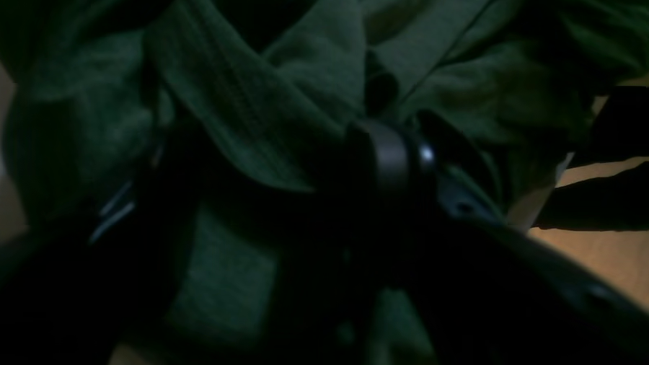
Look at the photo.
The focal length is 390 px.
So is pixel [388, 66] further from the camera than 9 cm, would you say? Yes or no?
Yes
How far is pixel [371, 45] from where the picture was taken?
17 cm
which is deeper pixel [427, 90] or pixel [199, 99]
Pixel [427, 90]
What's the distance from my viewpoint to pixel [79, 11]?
10 cm
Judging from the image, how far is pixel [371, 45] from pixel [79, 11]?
12 cm
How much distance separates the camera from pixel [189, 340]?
10 cm
